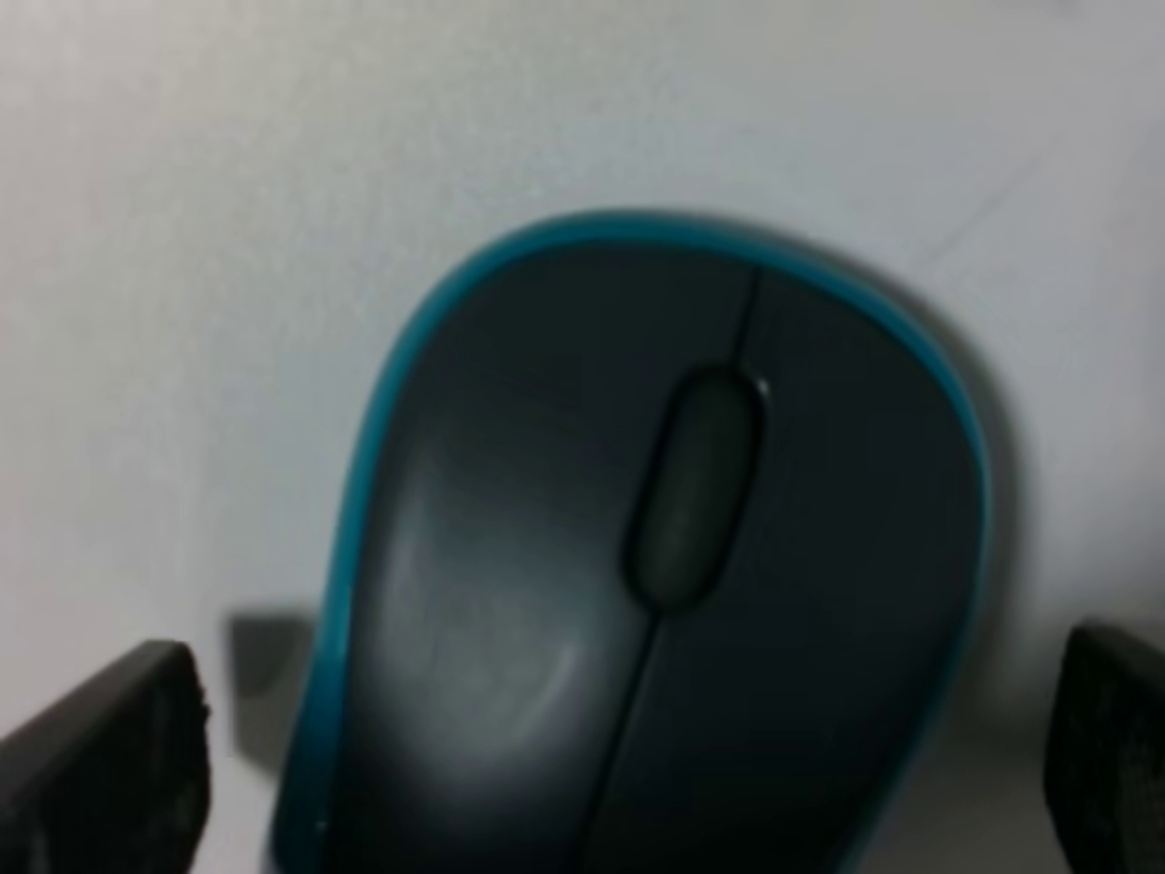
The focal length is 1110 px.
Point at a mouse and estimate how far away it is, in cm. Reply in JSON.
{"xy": [654, 581], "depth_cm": 8.8}
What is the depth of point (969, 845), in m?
0.129
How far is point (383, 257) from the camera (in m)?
0.112
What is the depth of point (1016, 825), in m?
0.127
